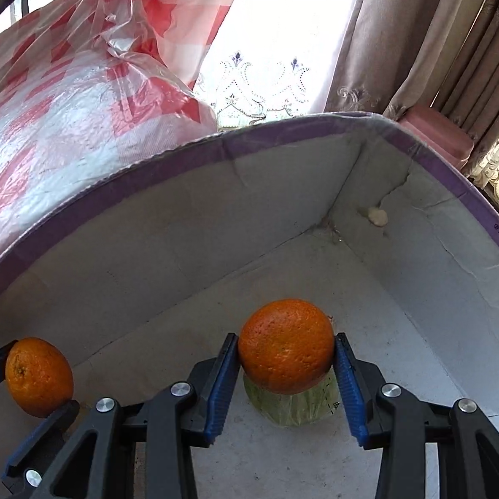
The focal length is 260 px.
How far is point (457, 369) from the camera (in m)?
0.174
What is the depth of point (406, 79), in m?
0.574
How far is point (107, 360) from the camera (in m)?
0.146
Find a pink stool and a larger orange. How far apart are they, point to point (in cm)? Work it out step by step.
Pink stool: at (429, 125), depth: about 67.1 cm
Larger orange: at (286, 342), depth: about 10.1 cm
Difference across the image: about 72.1 cm
Depth difference = 67.1 - 10.1 = 57.0 cm
Total distance = sqrt(difference across the image^2 + depth difference^2) = sqrt(72.1^2 + 57.0^2) = 91.9 cm
